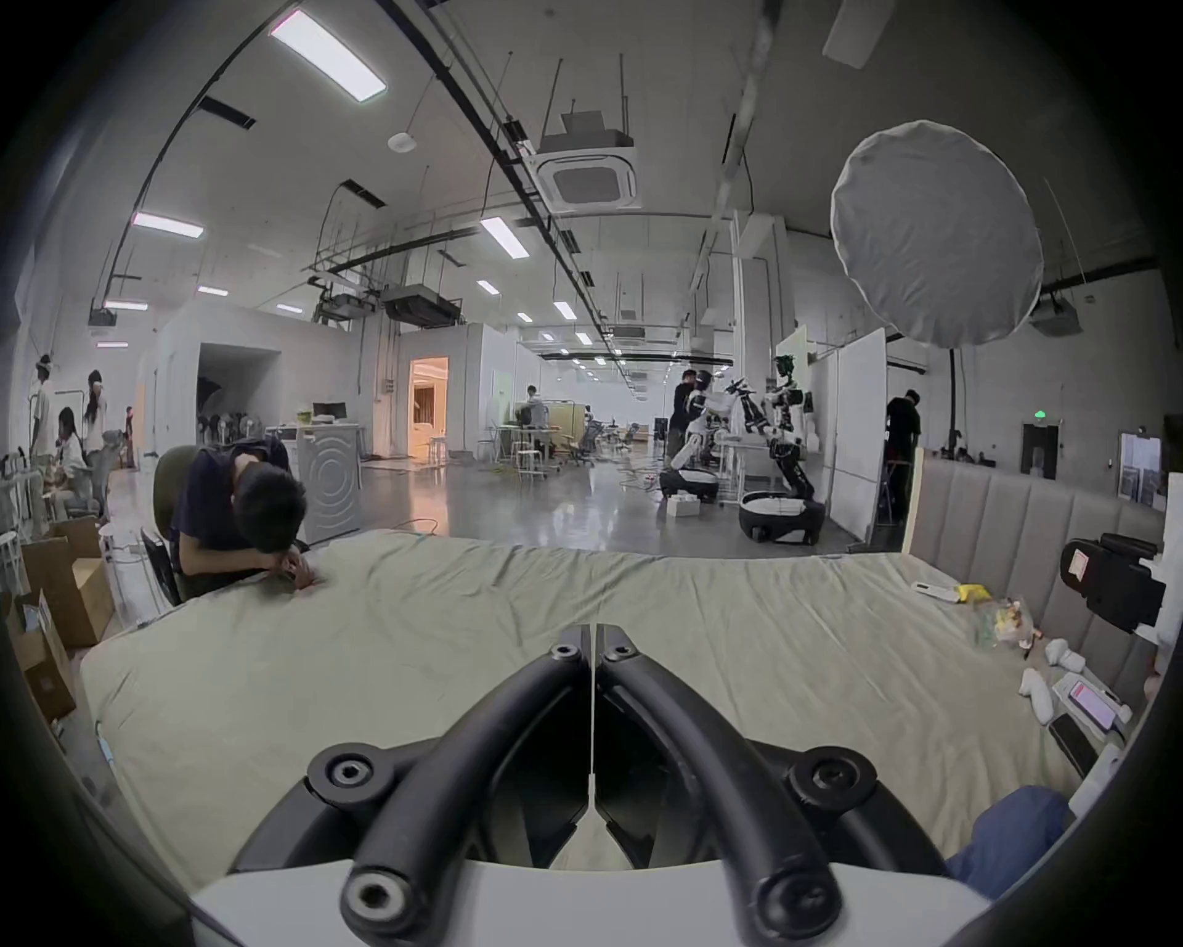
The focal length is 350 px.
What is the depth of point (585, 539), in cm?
284.5
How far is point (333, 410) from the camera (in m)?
5.694
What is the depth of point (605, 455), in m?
6.980
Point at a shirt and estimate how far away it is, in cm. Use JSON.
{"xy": [679, 419], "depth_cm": 437.6}
